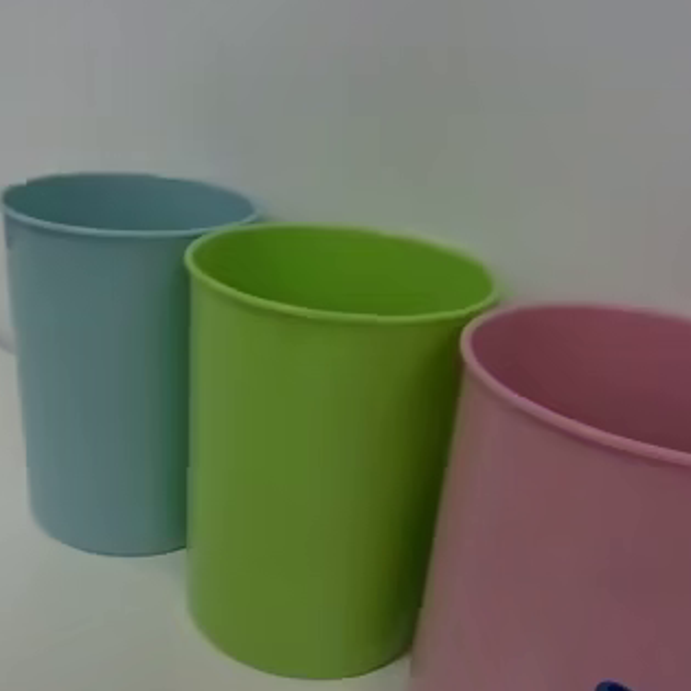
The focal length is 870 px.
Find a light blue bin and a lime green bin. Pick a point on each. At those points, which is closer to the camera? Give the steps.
Light blue bin: at (97, 295), depth ≈ 48.9 cm
Lime green bin: at (325, 402), depth ≈ 40.3 cm
Compare the depths: 40.3 < 48.9
Closer to the camera: lime green bin
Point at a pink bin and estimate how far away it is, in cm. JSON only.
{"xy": [650, 503], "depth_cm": 29.6}
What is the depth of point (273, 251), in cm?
51.3
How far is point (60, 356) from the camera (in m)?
0.518
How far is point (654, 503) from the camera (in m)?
0.296
